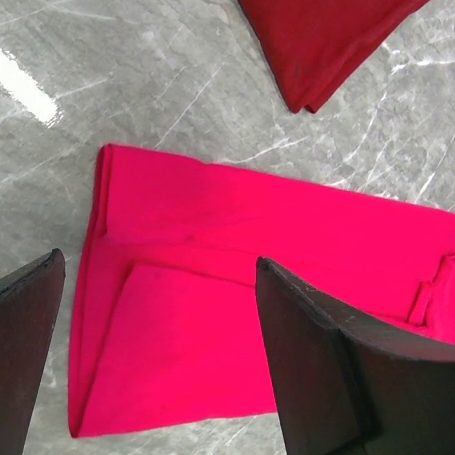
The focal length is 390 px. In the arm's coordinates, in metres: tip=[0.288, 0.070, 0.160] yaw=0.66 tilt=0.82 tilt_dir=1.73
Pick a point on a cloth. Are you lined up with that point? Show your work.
Cloth: at (319, 24)
Spot straight below the gripper: (72, 208)
Error right in the picture: about 0.202 m
Error up in the picture: about 0.144 m
Picture right, in the arm's axes = (cos(yaw), sin(yaw)) = (cos(0.66), sin(0.66)) = (0.790, 0.613)
Picture up, in the arm's axes = (-sin(yaw), cos(yaw)) = (-0.613, 0.790)
Move = error right * picture right + error up * picture up = 0.202 * (0.790, 0.613) + 0.144 * (-0.613, 0.790) = (0.071, 0.238) m
Goal = tip + move = (0.288, 0.070) + (0.071, 0.238) = (0.359, 0.308) m
Distance to move = sqrt(0.071^2 + 0.238^2) = 0.248 m
Lined up (within 0.02 m)? 0.248 >= 0.02, so no
